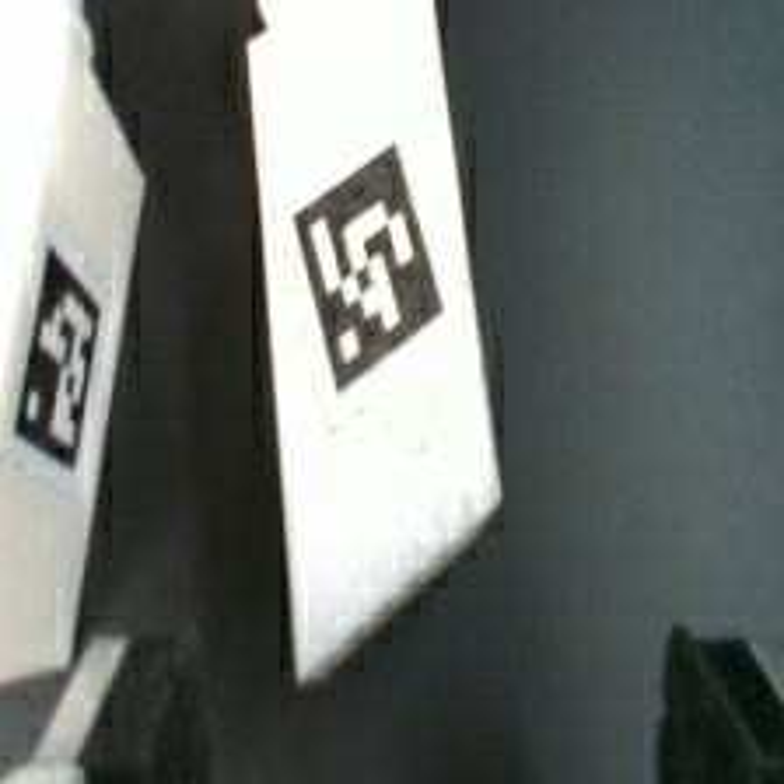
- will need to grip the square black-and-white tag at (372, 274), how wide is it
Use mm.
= 19
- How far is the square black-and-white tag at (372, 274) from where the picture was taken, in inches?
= 3.7
